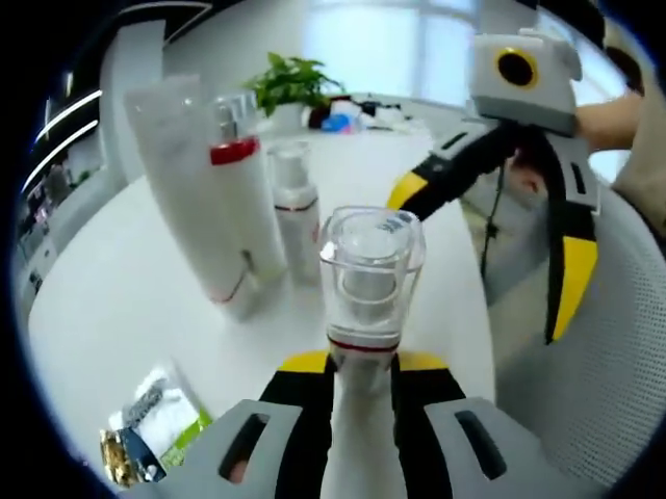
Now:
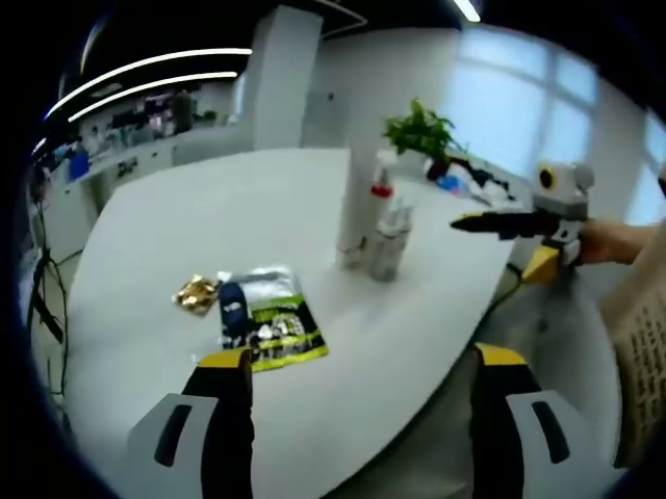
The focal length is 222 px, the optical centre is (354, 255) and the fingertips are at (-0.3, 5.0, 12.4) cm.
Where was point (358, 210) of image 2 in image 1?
[201, 218]
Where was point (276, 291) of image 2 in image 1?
[173, 420]
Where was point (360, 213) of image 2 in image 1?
[209, 220]
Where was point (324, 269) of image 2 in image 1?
[218, 338]
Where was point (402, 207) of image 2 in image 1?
[285, 159]
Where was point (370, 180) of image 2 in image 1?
[203, 143]
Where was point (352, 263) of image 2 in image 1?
[252, 299]
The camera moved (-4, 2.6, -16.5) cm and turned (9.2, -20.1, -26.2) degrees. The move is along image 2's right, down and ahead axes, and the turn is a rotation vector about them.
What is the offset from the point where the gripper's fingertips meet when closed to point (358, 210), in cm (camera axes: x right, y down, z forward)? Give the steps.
In image 1: (201, 218)
Lens distortion: too large to triangulate
Depth by eye ≈ 29.4 cm
Right of the camera ≈ 0.6 cm
Down from the camera ≈ -6.1 cm
From the fingertips = (right, down, depth) - fingertips = (0.6, -6.1, 29.4) - (-0.3, 5.0, 12.4) = (0.9, -11.1, 17.0) cm
If I closed now, would that point be between the fingertips? no
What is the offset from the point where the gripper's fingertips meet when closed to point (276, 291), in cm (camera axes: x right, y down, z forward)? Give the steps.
In image 1: (173, 420)
Lens distortion: too large to triangulate
Depth by eye ≈ 28.2 cm
Right of the camera ≈ -10.5 cm
Down from the camera ≈ 4.8 cm
From the fingertips = (right, down, depth) - fingertips = (-10.5, 4.8, 28.2) - (-0.3, 5.0, 12.4) = (-10.2, -0.2, 15.8) cm
If I closed now, would that point be between the fingertips? no
